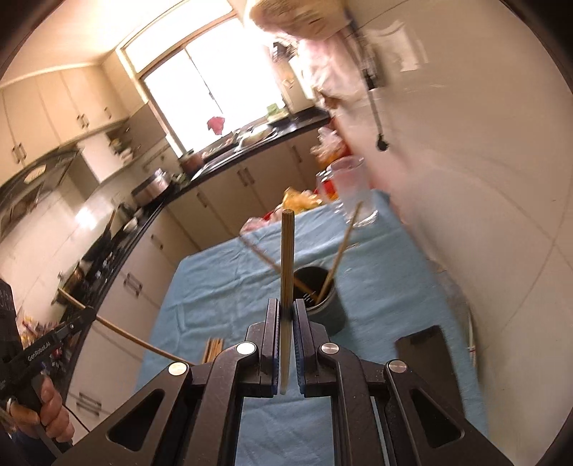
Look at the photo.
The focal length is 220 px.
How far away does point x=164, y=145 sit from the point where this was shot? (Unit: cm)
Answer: Approximately 176.5 cm
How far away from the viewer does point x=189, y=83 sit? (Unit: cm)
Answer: Approximately 148.8 cm
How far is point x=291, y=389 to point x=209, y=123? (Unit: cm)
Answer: Approximately 184.4 cm
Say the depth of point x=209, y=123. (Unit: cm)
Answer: Approximately 151.8 cm
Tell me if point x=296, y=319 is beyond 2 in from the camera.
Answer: Yes
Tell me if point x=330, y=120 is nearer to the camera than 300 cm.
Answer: Yes
